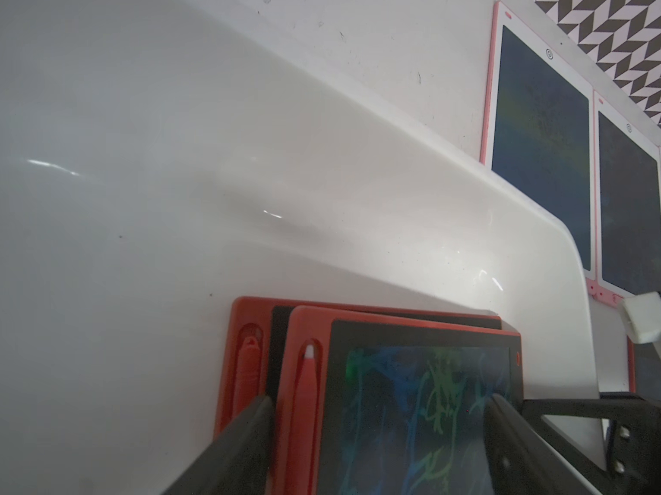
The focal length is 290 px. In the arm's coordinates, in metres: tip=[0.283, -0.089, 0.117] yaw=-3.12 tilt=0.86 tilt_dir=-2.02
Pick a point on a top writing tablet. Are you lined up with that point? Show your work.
Top writing tablet: pixel (415, 408)
Where the gripper would land, going straight down: (341, 402)
Gap right in the picture ≈ 0.042 m
Gap up in the picture ≈ -0.008 m
Picture right, in the arm's axes = (cos(yaw), sin(yaw)) = (cos(-3.12), sin(-3.12)) = (-1.000, -0.022)
Picture up, in the arm's axes = (-sin(yaw), cos(yaw)) = (0.022, -1.000)
Move = gap right × picture right + gap up × picture up = 0.042 × (-1.000, -0.022) + (-0.008) × (0.022, -1.000) = (-0.042, 0.007) m
New position = tip + move = (0.283, -0.089) + (-0.042, 0.007) = (0.241, -0.082) m
Distance to move = √((-0.042)² + 0.007²) = 0.043 m
Lined up (within 0.02 m)? 0.043 ≥ 0.02, so no
